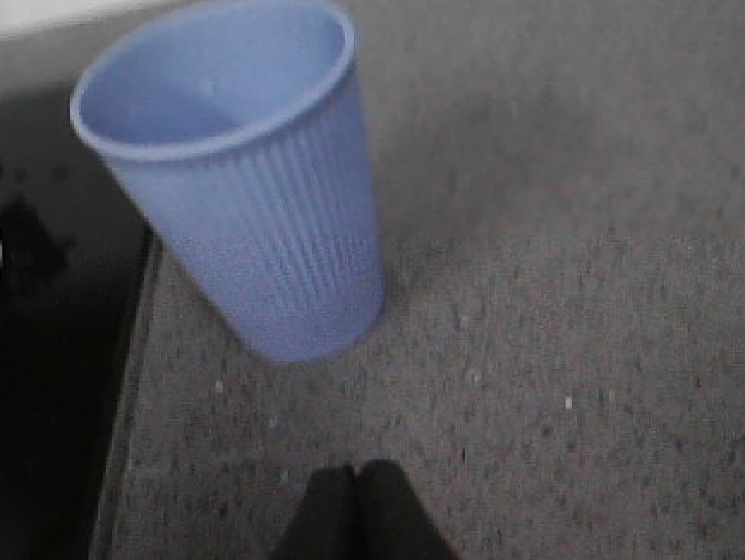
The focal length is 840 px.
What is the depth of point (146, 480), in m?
0.276
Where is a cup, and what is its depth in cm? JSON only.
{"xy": [248, 167], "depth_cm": 21.0}
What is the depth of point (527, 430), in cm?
25.8
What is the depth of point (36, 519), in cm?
26.8
